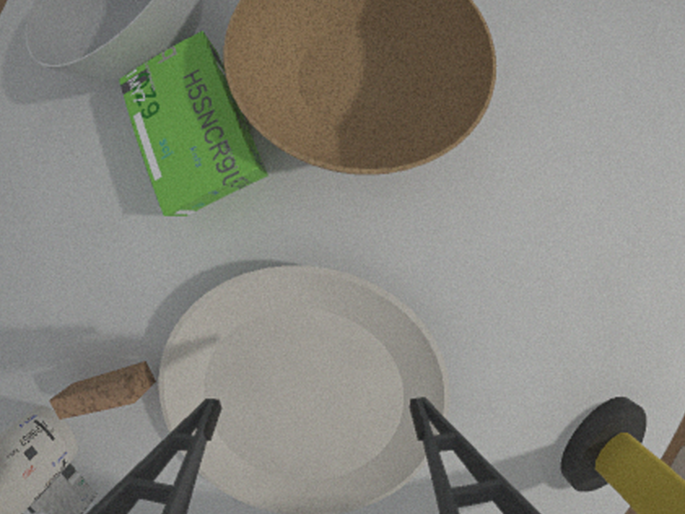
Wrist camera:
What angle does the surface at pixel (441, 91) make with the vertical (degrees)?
46 deg
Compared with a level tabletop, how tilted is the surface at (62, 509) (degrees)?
90 deg
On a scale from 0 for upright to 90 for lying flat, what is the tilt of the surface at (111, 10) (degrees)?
90 deg
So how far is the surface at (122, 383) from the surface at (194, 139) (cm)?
13.7 centimetres
